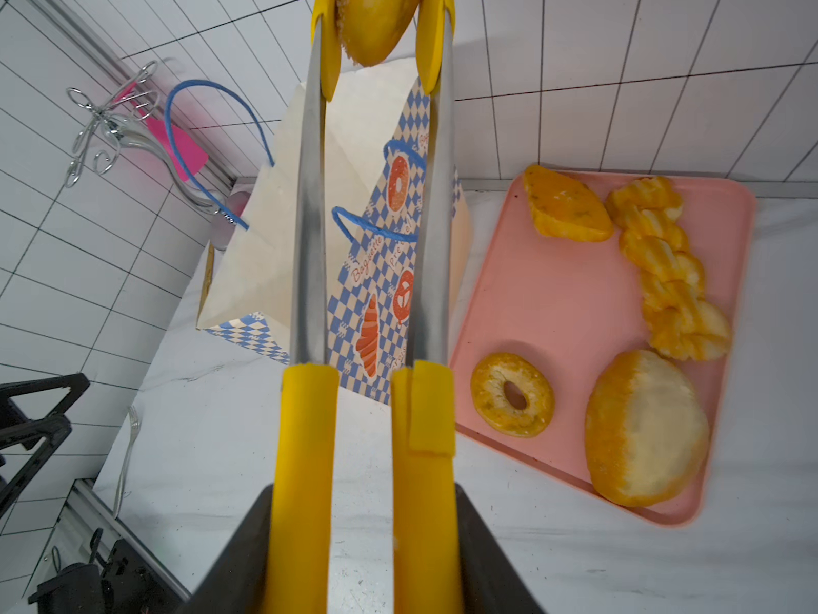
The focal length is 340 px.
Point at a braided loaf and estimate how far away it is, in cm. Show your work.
Position in the image: (689, 326)
Endpoints: (631, 182), (699, 360)
Size in the image = sqrt((699 - 631)^2 + (360 - 182)^2) = 191 px
Physical size ≈ 21.6 cm
Distance = focal length * physical size / size in the image = 340 * 21.6 / 191 = 38.5 cm
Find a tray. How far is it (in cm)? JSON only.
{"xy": [555, 298], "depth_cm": 45.4}
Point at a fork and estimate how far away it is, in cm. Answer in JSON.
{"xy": [131, 414], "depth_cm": 73.3}
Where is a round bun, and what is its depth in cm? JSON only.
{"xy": [644, 422], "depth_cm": 32.3}
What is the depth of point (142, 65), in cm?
65.8
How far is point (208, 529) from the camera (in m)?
0.562
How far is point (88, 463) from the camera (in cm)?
75.7
